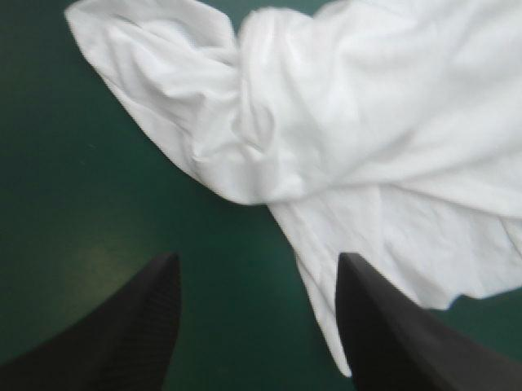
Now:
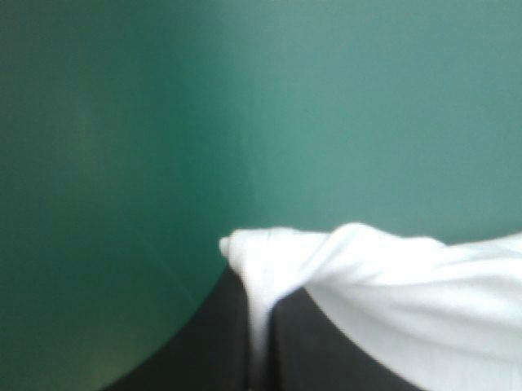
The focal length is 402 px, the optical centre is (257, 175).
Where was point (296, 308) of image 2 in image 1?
on the gripper
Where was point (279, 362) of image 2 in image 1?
on the gripper
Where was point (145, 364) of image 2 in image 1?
on the gripper
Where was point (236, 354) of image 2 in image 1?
on the gripper
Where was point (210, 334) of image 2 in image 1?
on the gripper
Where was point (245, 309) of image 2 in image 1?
on the gripper
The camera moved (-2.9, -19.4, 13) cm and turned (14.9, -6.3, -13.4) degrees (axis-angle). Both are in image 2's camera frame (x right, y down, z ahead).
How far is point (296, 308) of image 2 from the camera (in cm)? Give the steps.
Match in image 1: it moves with the camera, so can't triangulate
Depth ≈ 8.5 cm
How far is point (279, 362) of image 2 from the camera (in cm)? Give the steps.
Match in image 1: it moves with the camera, so can't triangulate
Depth ≈ 6.7 cm
